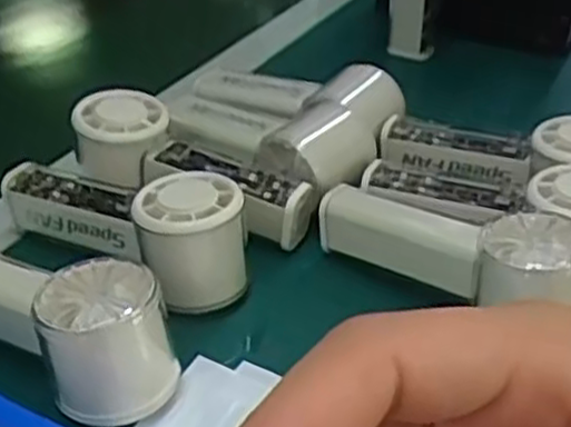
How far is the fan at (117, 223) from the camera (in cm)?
46.2
